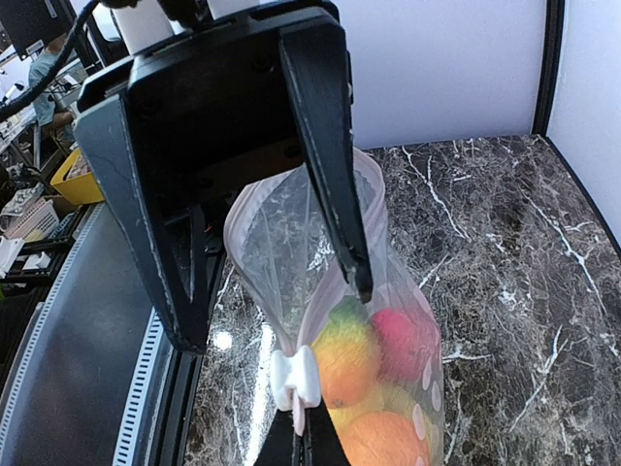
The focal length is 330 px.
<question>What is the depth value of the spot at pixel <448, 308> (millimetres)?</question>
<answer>431</answer>
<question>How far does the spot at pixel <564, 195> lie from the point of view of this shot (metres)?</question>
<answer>0.495</answer>
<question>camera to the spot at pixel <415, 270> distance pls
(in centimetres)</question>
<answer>48.5</answer>
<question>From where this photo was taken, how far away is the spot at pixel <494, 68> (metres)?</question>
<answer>0.574</answer>
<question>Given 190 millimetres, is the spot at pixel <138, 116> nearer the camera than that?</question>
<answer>Yes</answer>
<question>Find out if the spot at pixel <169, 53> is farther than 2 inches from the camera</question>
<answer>Yes</answer>
